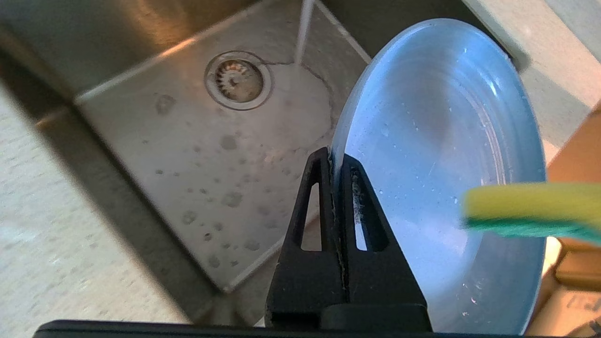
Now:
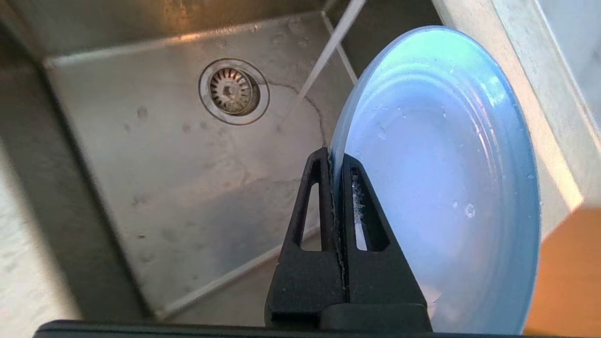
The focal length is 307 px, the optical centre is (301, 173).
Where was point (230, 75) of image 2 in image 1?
[231, 67]
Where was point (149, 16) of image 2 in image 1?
[145, 33]
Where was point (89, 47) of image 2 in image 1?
[105, 76]
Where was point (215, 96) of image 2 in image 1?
[222, 89]
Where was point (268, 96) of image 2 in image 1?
[271, 76]
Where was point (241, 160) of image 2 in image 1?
[260, 140]
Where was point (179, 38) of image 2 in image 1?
[177, 46]
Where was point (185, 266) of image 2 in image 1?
[236, 244]
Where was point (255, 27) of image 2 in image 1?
[242, 15]
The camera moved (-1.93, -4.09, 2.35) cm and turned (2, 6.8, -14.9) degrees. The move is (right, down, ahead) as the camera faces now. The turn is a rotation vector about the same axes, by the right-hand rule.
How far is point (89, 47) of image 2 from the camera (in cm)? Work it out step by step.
Same point in image 1: (105, 76)
Lens distortion: small
With the camera's turn undone = (105, 76) rotated by (-2, -6.8, 14.9) degrees = (87, 25)
Parallax in y = 25 - 47 = -22 px
Pixels from centre = 25 - 173 = -148 px
Depth = (focal length × move down - pixels from centre × move ahead) / parallax = (307 × (-4.09) - (-148) × 2.35) / (-22) = (-1255.63 - (-347.8)) / (-22) = -907.83 / (-22) = 41.3 cm
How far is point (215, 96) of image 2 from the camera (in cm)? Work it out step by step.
Same point in image 1: (222, 89)
Lens distortion: small
With the camera's turn undone = (222, 89) rotated by (-2, -6.8, 14.9) degrees = (207, 75)
Parallax in y = 75 - 96 = -21 px
Pixels from centre = 75 - 173 = -98 px
Depth = (focal length × move down - pixels from centre × move ahead) / parallax = (307 × (-4.09) - (-98) × 2.35) / (-21) = (-1255.63 - (-230.3)) / (-21) = -1025.33 / (-21) = 48.8 cm
